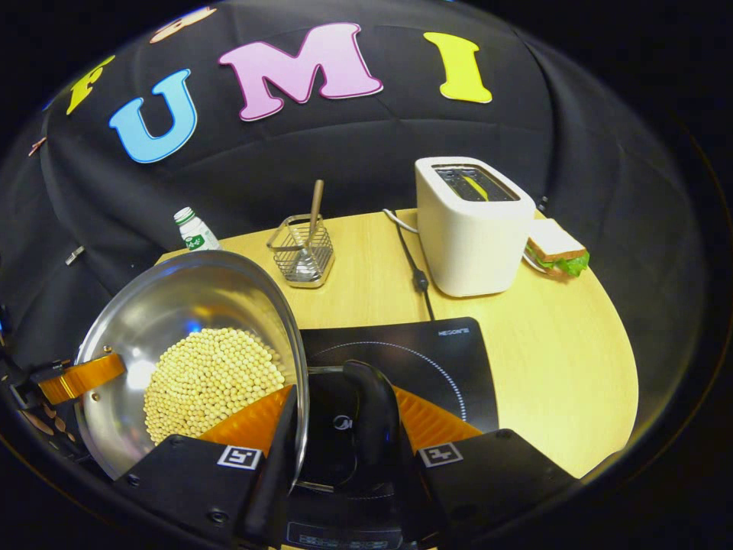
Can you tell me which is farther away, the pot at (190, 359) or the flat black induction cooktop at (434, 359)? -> The flat black induction cooktop is more distant.
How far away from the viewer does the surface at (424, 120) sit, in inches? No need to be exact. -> Somewhere near 21 in.
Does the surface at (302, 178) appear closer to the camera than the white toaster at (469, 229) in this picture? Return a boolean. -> False
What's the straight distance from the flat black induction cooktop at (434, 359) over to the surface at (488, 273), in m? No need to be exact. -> 0.16 m
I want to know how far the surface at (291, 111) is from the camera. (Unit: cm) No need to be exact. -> 48 cm from the camera.
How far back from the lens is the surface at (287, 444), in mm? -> That's 69 mm.
